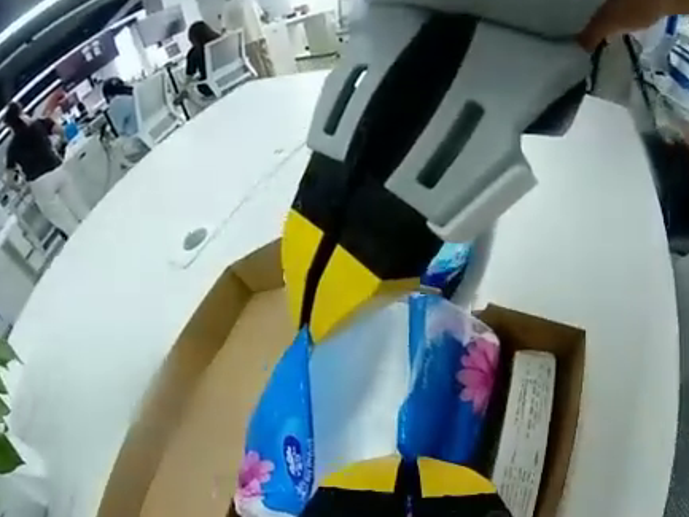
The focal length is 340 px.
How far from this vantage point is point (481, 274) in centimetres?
29.8

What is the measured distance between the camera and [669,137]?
2.336 feet

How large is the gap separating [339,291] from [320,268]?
0.014 metres

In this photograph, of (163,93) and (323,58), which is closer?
(163,93)

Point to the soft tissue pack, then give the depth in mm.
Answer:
(363, 395), 119 mm

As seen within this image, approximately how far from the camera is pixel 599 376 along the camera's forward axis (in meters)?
0.201

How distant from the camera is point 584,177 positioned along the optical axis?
1.196ft

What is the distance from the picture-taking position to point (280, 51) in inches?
130.13

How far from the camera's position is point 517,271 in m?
0.290

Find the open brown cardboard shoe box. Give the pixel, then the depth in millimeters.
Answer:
(179,412), 259 millimeters

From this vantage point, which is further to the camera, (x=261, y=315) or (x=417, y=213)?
(x=261, y=315)

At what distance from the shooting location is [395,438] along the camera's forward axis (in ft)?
0.361

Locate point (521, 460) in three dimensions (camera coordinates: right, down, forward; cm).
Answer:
(9.0, 10.6, 13.5)

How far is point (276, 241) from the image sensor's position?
10.33 inches

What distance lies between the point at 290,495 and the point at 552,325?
160 mm

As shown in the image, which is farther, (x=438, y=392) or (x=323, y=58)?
(x=323, y=58)

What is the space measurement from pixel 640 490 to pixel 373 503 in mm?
240

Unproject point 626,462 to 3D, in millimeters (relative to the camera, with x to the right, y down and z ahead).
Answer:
(205, 149, 147)

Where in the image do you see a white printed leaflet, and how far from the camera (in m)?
(525, 436), 0.143 m

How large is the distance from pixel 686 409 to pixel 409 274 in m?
0.318
